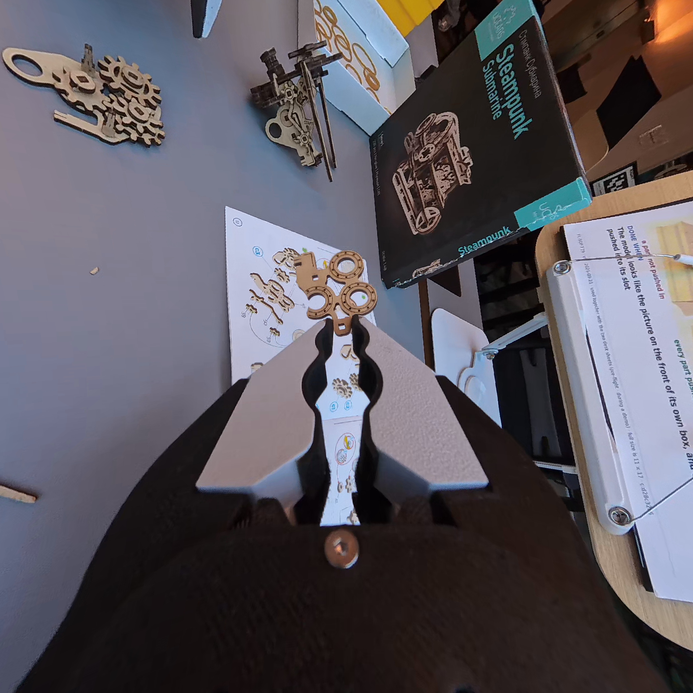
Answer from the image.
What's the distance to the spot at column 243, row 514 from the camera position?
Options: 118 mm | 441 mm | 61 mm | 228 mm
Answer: 61 mm
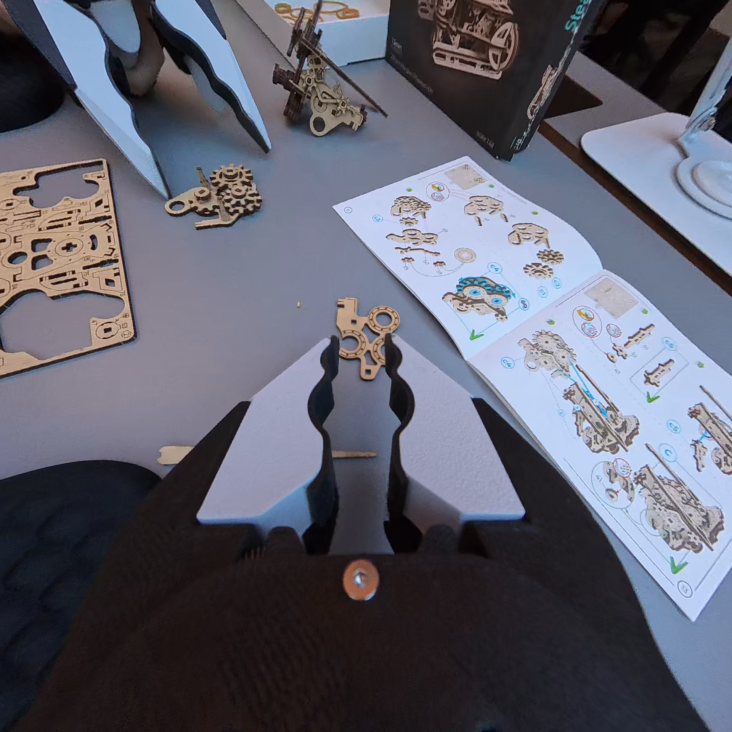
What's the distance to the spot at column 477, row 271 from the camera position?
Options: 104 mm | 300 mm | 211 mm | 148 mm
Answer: 211 mm
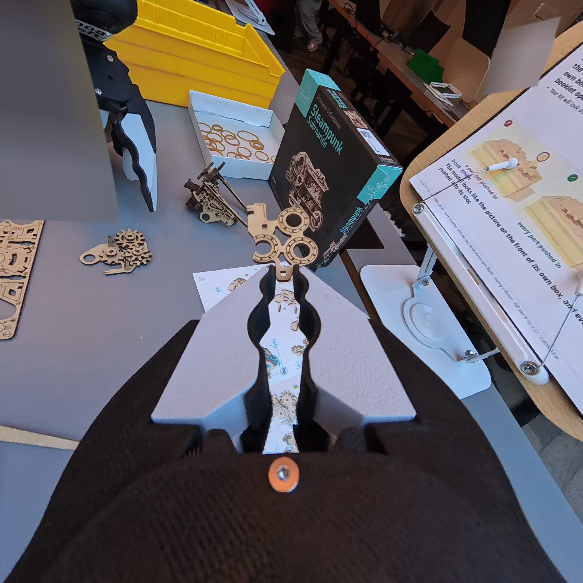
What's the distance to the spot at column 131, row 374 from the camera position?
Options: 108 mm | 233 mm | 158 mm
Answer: 233 mm
